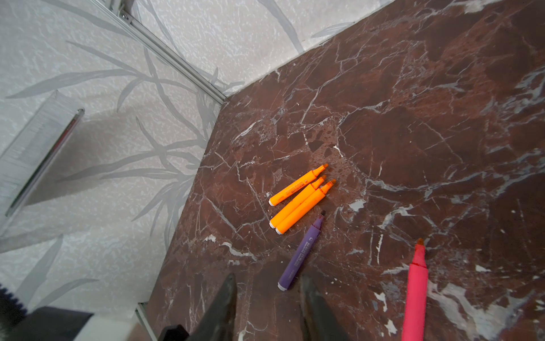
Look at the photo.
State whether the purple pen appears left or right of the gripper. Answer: right
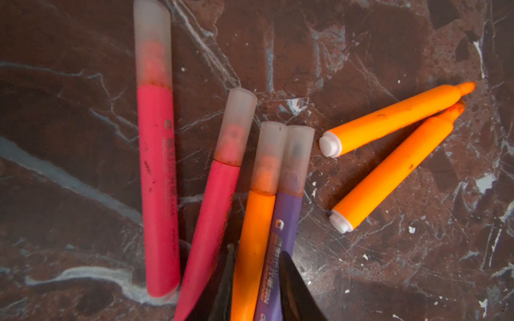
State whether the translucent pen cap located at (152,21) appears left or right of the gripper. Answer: left
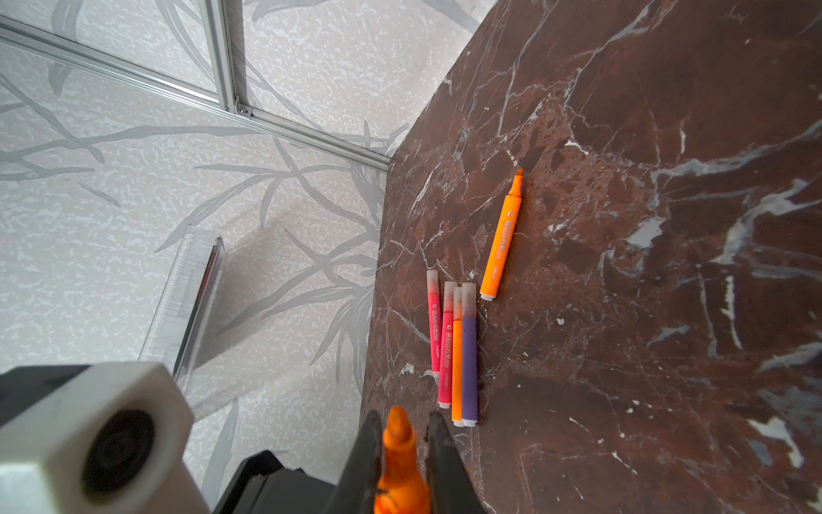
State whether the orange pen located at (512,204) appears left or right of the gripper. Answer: right
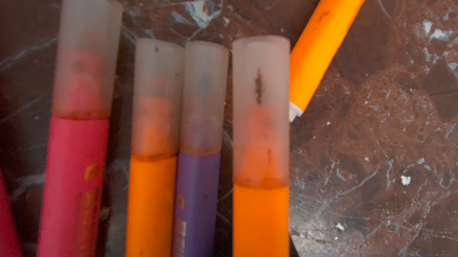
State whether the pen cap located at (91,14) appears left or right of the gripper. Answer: left
